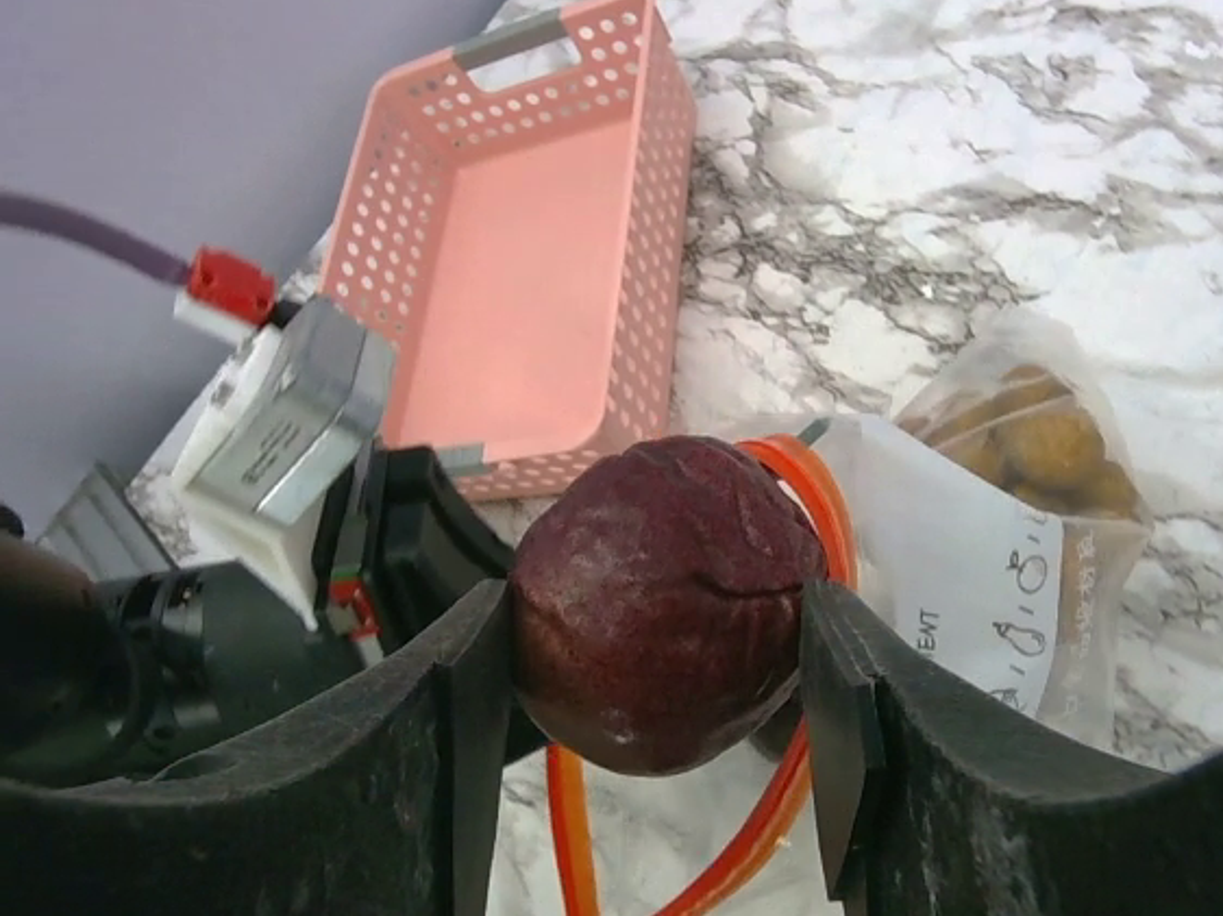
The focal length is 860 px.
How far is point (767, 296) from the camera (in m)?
0.48
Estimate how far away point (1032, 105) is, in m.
0.45
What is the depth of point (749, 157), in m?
0.52
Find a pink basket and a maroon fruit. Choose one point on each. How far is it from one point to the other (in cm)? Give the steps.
Pink basket: at (510, 225), depth ≈ 57.9 cm
Maroon fruit: at (660, 577), depth ≈ 13.3 cm
Offset in the image plane ≈ 22.8 cm
Depth offset = 57.9 − 13.3 = 44.6 cm
Distance = √(offset in the image plane² + depth offset²) = √(22.8² + 44.6²) = 50.1 cm
